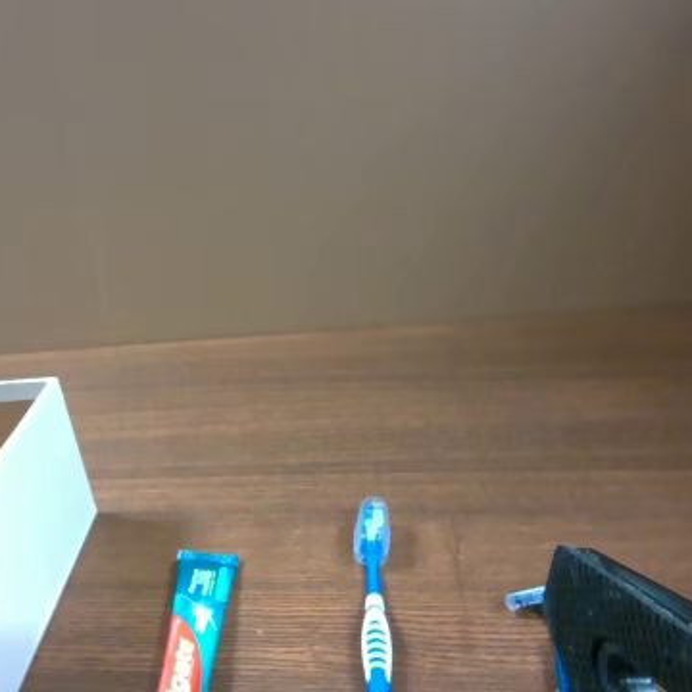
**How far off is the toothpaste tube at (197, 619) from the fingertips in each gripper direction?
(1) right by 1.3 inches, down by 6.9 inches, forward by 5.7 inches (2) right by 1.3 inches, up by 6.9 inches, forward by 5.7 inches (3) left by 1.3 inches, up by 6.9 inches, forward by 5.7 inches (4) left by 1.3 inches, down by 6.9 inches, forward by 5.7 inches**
4

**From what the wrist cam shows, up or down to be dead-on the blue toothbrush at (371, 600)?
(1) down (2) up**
1

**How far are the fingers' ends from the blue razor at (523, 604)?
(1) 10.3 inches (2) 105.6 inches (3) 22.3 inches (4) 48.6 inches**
1

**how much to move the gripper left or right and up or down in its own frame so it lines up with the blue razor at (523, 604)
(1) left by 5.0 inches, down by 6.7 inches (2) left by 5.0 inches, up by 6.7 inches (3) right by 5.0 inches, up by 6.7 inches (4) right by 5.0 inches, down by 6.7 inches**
4

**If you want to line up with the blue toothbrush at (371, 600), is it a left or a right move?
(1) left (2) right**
2

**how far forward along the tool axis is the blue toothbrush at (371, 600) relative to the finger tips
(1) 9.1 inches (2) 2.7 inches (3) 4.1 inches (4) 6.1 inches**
4

